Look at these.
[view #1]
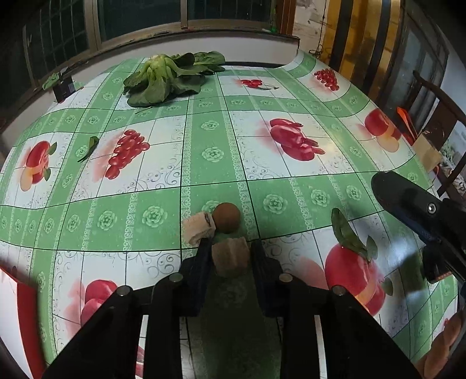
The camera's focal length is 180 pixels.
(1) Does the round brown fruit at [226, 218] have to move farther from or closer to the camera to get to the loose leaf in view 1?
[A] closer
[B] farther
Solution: B
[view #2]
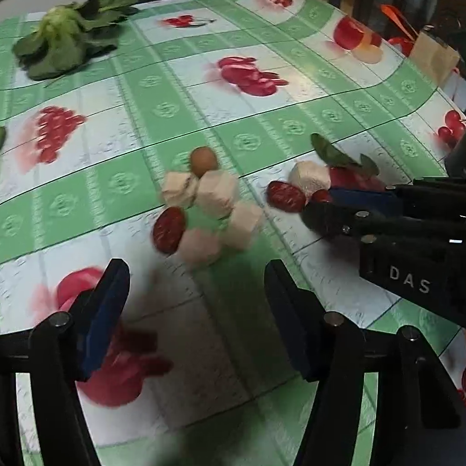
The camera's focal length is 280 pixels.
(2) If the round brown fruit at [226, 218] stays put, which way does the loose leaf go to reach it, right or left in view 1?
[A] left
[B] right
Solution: B
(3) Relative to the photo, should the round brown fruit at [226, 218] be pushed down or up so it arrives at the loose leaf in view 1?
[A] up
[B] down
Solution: A
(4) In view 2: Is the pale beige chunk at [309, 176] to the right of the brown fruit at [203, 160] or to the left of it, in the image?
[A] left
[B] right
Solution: B
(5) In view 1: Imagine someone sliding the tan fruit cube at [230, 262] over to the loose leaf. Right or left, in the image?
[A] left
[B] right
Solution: A
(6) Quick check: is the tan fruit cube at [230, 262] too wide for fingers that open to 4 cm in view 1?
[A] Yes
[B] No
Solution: B
